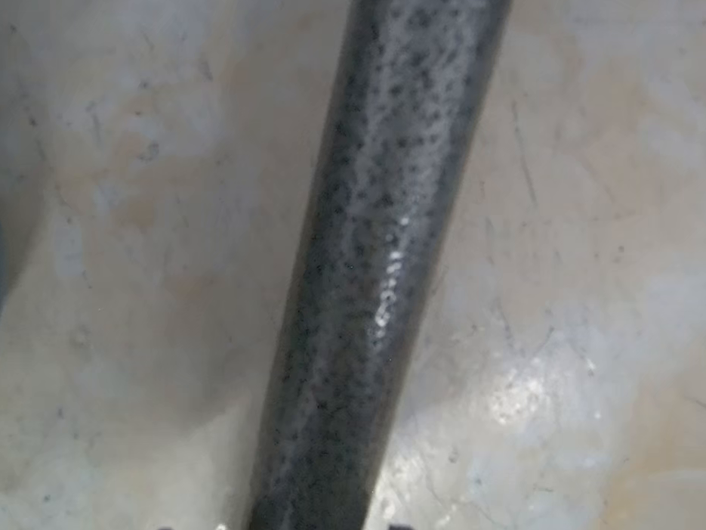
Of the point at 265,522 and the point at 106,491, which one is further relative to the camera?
the point at 106,491

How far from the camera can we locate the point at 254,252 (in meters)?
0.108

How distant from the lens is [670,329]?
122 millimetres

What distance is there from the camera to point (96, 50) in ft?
0.318

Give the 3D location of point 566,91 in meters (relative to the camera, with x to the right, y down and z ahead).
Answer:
(0.043, -0.033, 0.110)

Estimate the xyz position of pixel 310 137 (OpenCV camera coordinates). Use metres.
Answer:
(-0.010, -0.025, 0.106)

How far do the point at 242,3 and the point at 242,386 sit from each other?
0.076m

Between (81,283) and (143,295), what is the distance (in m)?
0.014

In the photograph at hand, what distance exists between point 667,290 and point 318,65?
0.088m

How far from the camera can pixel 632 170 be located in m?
0.115

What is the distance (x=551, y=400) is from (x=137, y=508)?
0.099 m

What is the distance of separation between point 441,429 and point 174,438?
6.1 centimetres

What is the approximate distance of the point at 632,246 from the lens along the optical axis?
0.118 meters

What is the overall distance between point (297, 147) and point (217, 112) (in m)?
0.018

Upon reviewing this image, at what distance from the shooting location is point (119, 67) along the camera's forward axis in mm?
98

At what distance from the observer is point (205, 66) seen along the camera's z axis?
10.0 cm

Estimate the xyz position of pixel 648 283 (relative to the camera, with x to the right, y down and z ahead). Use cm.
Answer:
(6.3, 0.3, 12.0)

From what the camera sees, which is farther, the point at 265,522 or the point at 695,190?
the point at 695,190

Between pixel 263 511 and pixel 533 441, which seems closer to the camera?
pixel 263 511

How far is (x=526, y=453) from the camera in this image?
0.408 feet

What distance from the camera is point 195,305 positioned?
10.9 centimetres
